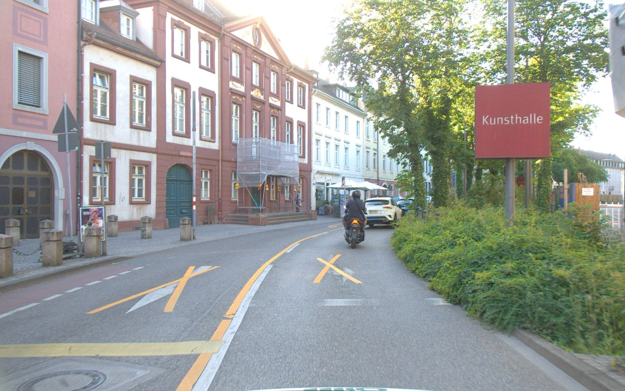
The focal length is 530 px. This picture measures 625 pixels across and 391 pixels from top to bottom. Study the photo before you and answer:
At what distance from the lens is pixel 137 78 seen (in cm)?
2446

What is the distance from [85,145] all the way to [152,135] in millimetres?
4251

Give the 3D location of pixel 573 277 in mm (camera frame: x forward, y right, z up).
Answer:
(5850, 2852, -901)

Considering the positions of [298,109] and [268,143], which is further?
[298,109]

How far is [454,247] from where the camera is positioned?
31.5 ft

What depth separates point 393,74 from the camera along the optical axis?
18.0 metres

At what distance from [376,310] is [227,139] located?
25.5 meters

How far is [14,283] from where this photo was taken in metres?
9.15

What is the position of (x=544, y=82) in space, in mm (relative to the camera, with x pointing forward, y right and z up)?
(10369, 4481, 2064)

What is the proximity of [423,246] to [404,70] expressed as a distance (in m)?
8.63

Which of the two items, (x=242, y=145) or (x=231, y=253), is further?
(x=242, y=145)

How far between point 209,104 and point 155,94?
514 cm

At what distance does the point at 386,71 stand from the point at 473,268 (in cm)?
1162

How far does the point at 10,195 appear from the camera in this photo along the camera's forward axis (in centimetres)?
1850

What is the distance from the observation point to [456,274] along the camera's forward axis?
7559mm

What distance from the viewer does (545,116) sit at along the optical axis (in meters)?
10.3

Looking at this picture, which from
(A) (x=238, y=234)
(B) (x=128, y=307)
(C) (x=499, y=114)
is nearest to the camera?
(B) (x=128, y=307)

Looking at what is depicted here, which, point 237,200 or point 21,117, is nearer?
point 21,117

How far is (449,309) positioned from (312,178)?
37.6 meters

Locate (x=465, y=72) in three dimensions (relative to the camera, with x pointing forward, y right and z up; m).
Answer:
(23.37, 6.59, 5.06)

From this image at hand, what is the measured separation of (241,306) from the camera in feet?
24.0

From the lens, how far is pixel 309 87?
43830mm

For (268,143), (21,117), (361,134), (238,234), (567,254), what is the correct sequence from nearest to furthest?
(567,254) → (21,117) → (238,234) → (268,143) → (361,134)
